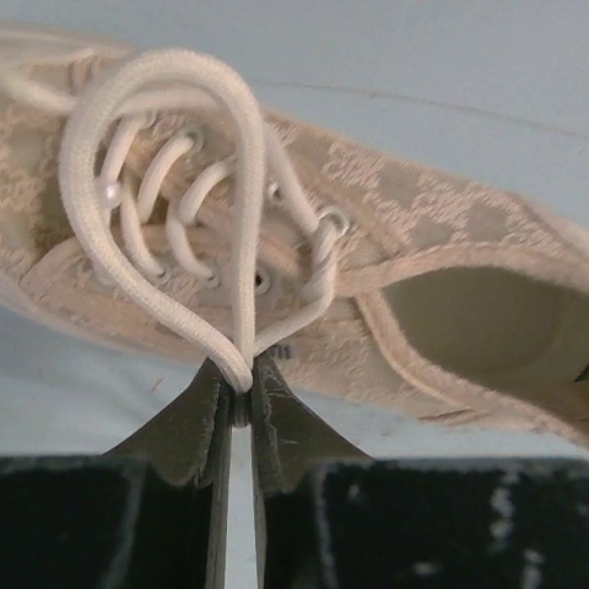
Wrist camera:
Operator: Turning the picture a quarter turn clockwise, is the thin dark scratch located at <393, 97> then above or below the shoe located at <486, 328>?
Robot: Above.
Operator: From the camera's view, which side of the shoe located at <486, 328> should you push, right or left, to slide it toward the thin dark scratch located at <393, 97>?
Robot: Right.
